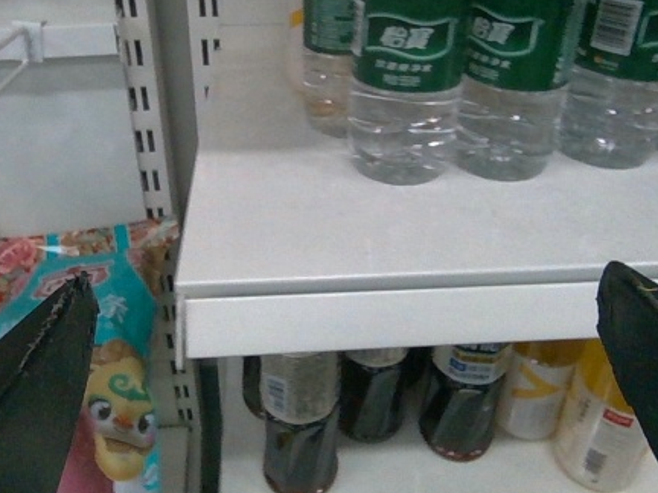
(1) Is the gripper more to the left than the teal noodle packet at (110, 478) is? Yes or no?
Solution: no
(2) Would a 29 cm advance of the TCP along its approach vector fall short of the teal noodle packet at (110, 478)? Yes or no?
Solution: no
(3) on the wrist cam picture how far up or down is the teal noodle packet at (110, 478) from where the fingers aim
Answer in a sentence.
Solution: Move 33.3 cm down.
